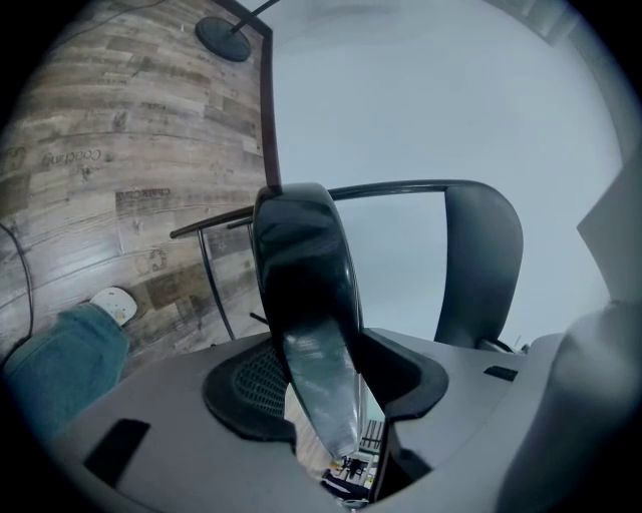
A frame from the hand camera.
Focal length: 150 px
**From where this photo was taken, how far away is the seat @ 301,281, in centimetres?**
Depth: 6.7 centimetres.

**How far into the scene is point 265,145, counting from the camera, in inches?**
I'd say 28.7 inches.

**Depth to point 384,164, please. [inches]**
About 21.2 inches from the camera.

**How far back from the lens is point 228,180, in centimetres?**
Roughly 57.2 centimetres from the viewpoint.

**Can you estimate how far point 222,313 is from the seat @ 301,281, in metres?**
It's about 0.670 metres.

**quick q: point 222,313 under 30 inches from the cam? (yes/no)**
yes

